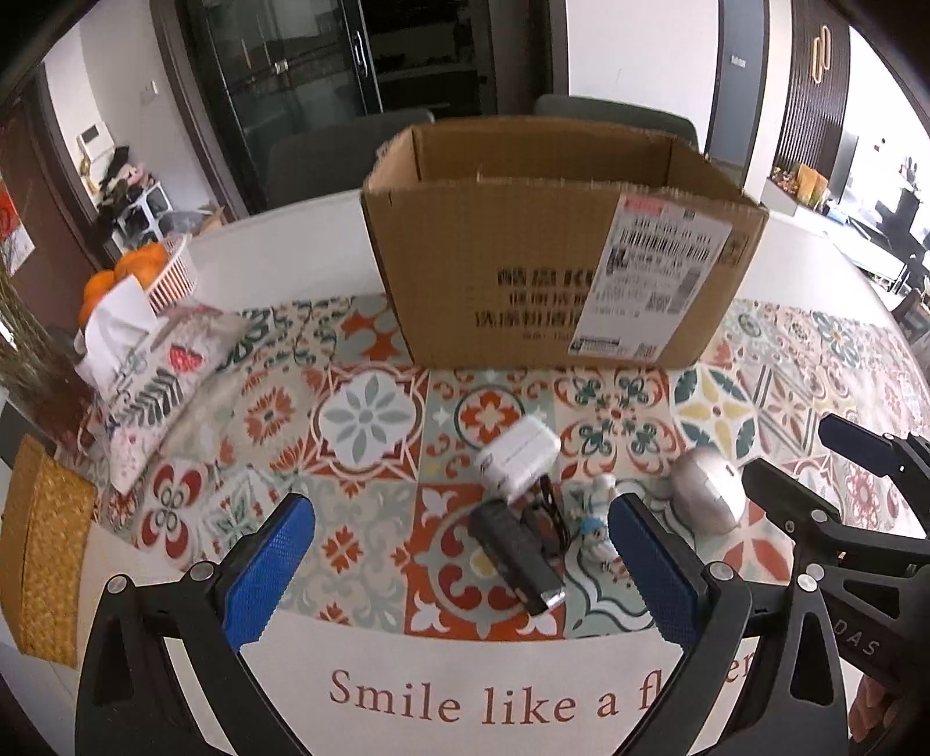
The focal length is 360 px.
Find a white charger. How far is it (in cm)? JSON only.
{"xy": [518, 457], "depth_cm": 18.6}
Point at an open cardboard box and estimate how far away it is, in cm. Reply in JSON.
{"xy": [558, 245], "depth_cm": 17.2}
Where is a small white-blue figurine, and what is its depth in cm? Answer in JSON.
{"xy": [594, 524], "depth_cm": 17.9}
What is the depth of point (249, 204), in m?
1.38
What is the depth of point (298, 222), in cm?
48.5
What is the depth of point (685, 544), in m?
0.07
